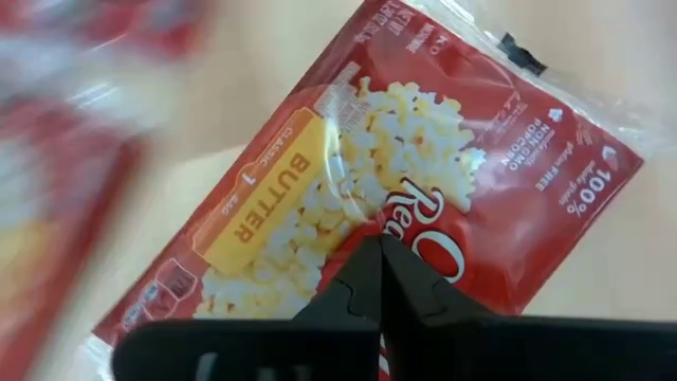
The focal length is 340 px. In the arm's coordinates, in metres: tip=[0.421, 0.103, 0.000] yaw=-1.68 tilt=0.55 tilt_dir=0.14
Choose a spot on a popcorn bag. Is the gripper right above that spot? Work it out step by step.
Popcorn bag: pixel (402, 201)
Where the gripper would land: (374, 250)
Error right in the picture ≈ 0.010 m
Error up in the picture ≈ 0.014 m
Picture right, in the arm's axes = (cos(yaw), sin(yaw)) = (cos(-1.68), sin(-1.68)) = (-0.109, -0.994)
Picture up, in the arm's axes = (-sin(yaw), cos(yaw)) = (0.994, -0.109)
Move = error right × picture right + error up × picture up = 0.010 × (-0.109, -0.994) + 0.014 × (0.994, -0.109) = (0.013, -0.011) m
New position = tip + move = (0.421, 0.103) + (0.013, -0.011) = (0.434, 0.092) m
Length of the move = √(0.013² + (-0.011)²) = 0.017 m
Lined up (within 0.02 m)? 0.017 < 0.02, so yes
